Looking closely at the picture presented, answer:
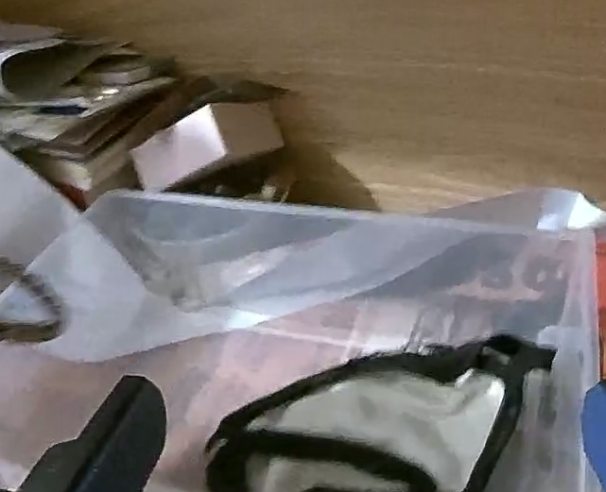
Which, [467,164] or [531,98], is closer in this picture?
[531,98]

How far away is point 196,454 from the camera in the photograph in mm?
259

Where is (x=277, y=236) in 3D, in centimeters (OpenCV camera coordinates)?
(-1.3, -0.5, 30.0)

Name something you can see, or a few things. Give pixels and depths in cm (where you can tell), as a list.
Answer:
- black-trimmed white pouch (378, 450): 21.6 cm
- clear plastic bin (567, 328)

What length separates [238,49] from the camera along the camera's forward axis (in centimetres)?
38.1

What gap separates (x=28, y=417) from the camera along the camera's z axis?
257mm

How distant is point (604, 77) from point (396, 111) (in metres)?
0.130

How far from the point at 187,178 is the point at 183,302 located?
7.7 centimetres

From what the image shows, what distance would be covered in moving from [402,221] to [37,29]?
0.299 meters

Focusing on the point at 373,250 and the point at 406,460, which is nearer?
the point at 406,460

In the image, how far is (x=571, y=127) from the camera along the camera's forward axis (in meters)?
0.310

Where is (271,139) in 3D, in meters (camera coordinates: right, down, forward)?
(-0.021, -0.071, 0.386)

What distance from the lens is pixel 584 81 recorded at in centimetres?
29.1

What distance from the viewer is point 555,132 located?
0.316 metres

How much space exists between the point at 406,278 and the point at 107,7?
310 mm

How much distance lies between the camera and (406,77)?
341mm

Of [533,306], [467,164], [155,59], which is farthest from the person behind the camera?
[155,59]

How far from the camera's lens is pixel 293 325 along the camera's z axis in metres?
0.324
